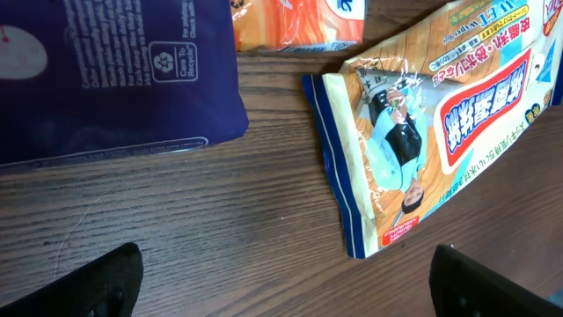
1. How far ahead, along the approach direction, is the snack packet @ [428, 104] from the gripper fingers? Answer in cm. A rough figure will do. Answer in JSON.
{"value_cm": 9}
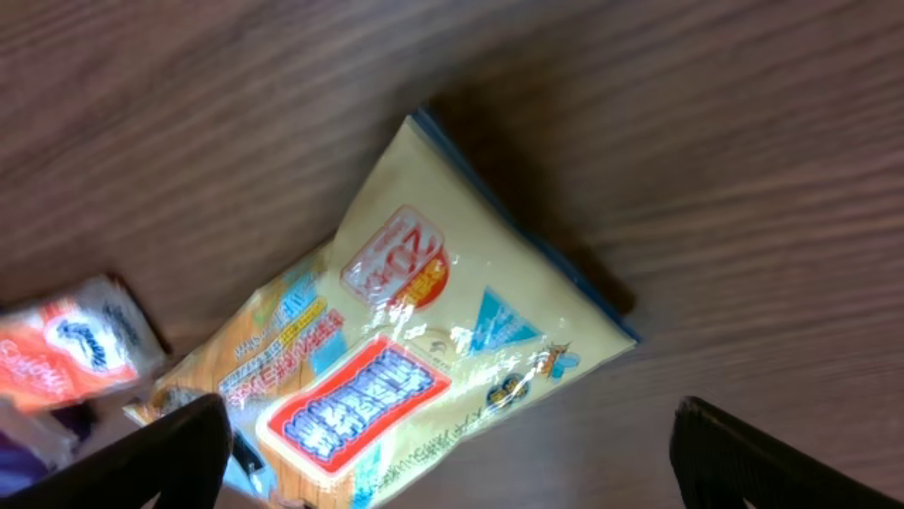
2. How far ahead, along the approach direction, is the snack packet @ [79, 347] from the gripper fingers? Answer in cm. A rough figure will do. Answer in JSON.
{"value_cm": 10}
